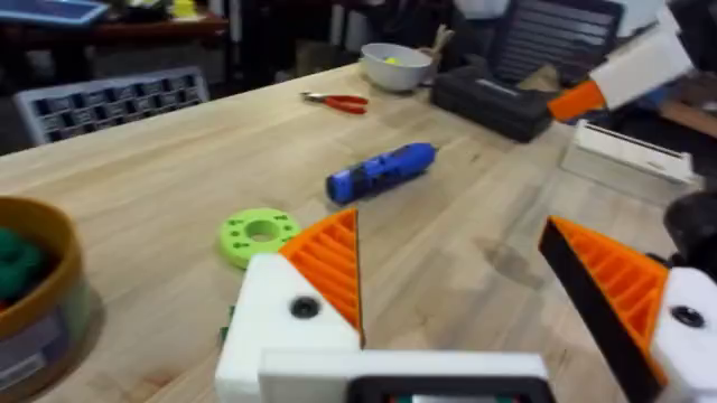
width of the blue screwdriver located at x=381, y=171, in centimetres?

5.2 cm

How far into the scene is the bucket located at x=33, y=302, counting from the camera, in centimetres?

26.3 cm

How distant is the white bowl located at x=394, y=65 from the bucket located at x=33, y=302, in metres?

0.731 m

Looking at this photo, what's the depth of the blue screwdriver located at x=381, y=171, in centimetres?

55.8 cm

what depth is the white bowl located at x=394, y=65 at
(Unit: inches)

32.9 in

